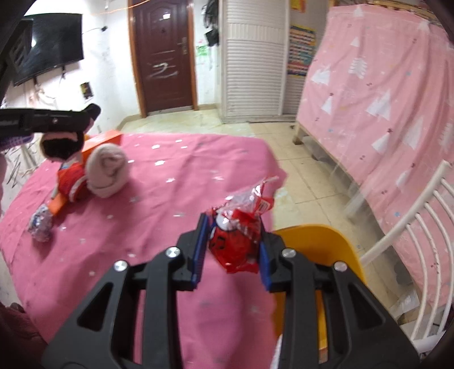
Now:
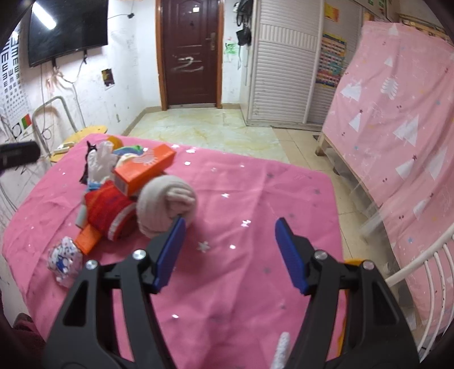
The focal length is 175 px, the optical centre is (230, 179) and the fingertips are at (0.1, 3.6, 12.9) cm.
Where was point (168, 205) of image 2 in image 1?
[103, 163]
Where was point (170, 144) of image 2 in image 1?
[127, 134]
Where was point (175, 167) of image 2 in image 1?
[127, 148]
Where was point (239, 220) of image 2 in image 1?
[166, 178]
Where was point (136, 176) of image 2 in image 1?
[87, 149]
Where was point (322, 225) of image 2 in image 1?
[244, 178]
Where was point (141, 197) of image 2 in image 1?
[87, 162]
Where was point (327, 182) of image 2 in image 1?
[260, 145]
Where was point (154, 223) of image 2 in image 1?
[95, 178]
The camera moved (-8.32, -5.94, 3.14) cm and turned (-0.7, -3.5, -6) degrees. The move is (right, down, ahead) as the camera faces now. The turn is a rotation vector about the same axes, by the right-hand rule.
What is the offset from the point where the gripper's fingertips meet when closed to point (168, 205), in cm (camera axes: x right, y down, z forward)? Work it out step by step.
Same point in image 1: (103, 163)
Lens distortion: too large to triangulate
Estimated depth ≈ 14.3 cm
Right of the camera ≈ -5.3 cm
Down from the camera ≈ 2.3 cm
From the fingertips = (right, down, depth) - fingertips = (-5.3, 2.3, 14.3) - (0.1, 3.6, 12.9) = (-5.4, -1.3, 1.4) cm
Between the fingers? no
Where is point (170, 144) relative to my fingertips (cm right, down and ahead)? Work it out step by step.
Same point in image 1: (127, 134)
Lens distortion: too large to triangulate
Estimated depth ≈ 30.5 cm
Right of the camera ≈ -11.0 cm
Down from the camera ≈ -6.3 cm
From the fingertips = (right, down, depth) - fingertips = (-11.0, -6.3, 30.5) - (0.1, 3.6, 12.9) = (-11.1, -9.9, 17.6) cm
Between the fingers? no
